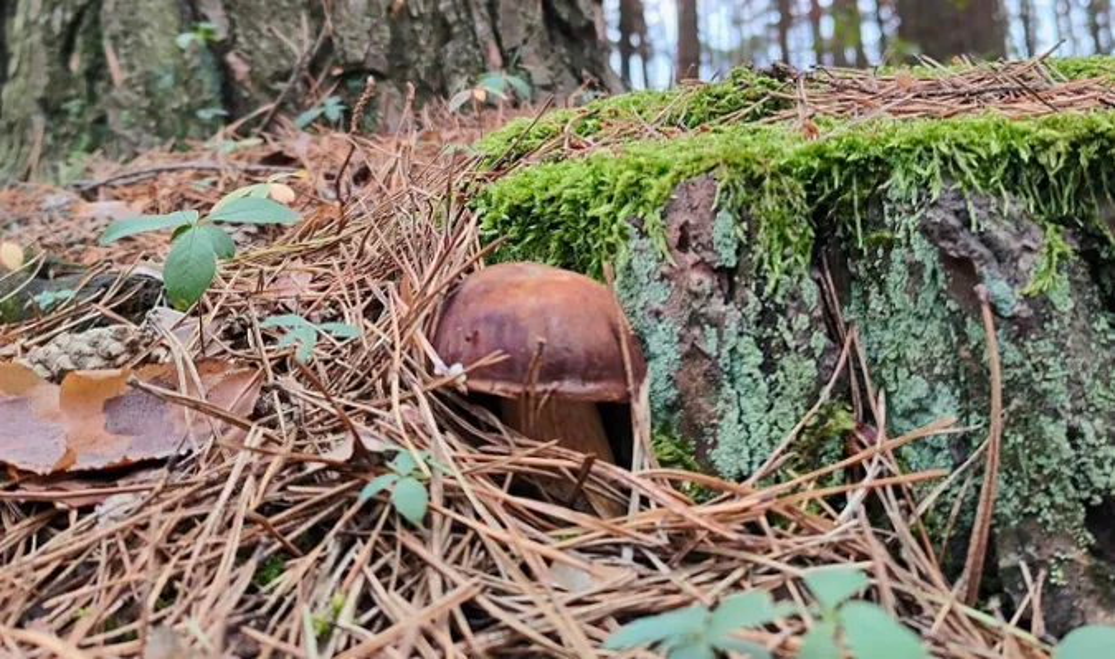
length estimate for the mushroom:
8.6 cm
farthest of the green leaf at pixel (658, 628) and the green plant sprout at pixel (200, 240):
the green plant sprout
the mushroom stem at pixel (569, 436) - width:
3.1 cm
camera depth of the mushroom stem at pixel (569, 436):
38.9 cm
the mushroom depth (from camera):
36.0 cm
